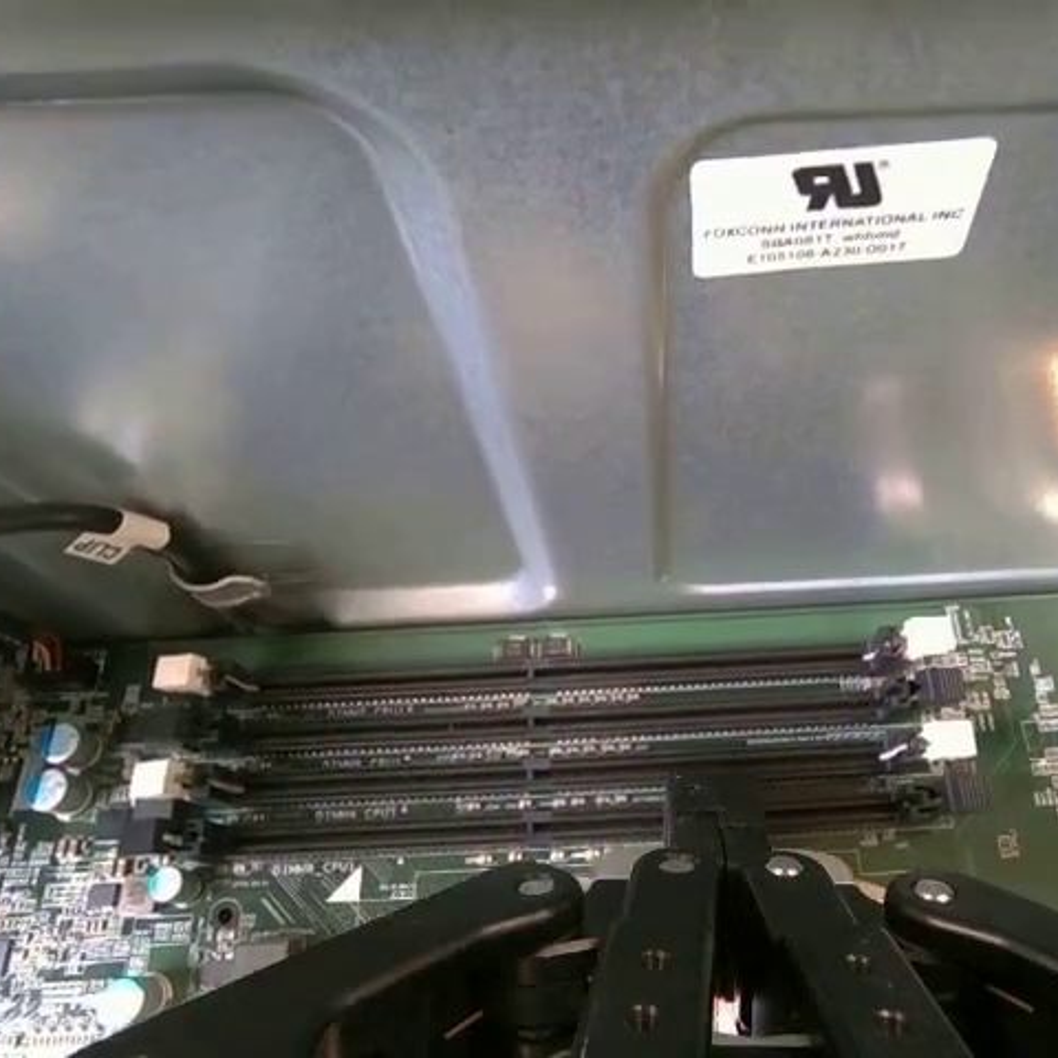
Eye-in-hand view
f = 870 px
Question: Give the true size of the white label @ <854, 203> along its longest axis.
Answer: Somewhere around 3.0 cm.

Question: The white label @ <854, 203> or the green motherboard @ <355, 770>, farther from camera?
Answer: The green motherboard, I'd say.

